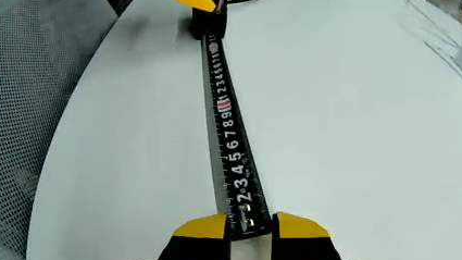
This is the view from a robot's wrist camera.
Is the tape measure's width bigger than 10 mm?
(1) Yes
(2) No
1
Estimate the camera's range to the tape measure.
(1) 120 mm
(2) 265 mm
1
